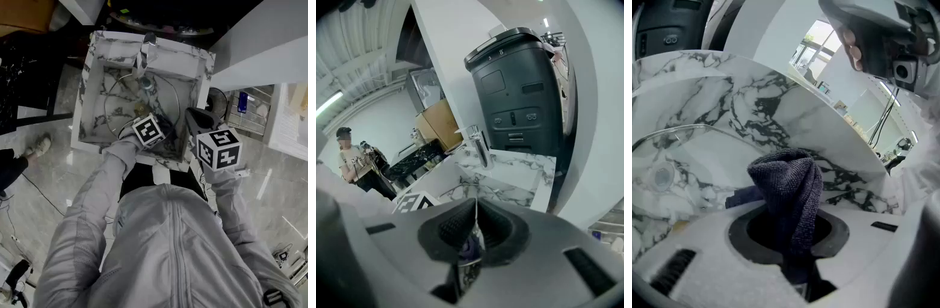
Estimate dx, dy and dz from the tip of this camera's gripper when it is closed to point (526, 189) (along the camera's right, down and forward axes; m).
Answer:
(0.149, 0.041, 0.098)

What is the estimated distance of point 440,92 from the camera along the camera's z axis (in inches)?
54.12

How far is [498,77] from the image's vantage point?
1.389ft

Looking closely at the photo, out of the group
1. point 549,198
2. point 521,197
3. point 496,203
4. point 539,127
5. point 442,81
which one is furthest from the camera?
point 442,81

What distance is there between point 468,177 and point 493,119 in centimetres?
44.0

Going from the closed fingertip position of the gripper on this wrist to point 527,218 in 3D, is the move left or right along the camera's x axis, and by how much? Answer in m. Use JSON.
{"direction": "right", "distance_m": 0.043}

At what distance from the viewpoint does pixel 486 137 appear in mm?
975

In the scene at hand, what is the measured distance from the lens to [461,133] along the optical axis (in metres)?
0.92

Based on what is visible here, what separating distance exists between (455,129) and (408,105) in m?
2.83

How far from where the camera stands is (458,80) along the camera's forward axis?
0.67 m

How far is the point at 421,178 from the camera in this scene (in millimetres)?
395

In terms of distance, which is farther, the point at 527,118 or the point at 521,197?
the point at 527,118

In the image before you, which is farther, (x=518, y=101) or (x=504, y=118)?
(x=504, y=118)

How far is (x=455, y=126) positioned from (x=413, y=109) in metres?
2.77

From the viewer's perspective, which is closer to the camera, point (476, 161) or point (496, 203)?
point (496, 203)

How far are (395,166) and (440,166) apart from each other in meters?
0.49

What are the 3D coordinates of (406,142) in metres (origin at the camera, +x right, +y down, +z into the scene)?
(-2.097, -0.364, 2.679)

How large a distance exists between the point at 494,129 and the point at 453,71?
2.041ft

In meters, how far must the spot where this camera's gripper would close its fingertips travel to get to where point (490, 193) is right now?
0.30

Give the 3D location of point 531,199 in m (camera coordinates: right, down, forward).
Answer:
(0.174, 0.130, 0.210)

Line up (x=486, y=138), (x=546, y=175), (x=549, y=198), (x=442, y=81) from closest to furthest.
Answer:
(x=549, y=198)
(x=546, y=175)
(x=442, y=81)
(x=486, y=138)

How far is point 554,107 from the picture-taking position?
34.2 centimetres

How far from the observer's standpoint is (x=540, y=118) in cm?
40.3

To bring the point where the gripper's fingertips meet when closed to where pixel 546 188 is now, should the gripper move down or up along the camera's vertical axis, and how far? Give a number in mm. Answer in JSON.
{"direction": "down", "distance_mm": 20}

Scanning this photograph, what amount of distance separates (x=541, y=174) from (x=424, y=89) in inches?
69.16

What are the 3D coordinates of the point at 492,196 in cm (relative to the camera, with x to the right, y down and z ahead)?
(9.6, 18.2, 36.6)

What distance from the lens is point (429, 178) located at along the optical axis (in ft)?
1.31
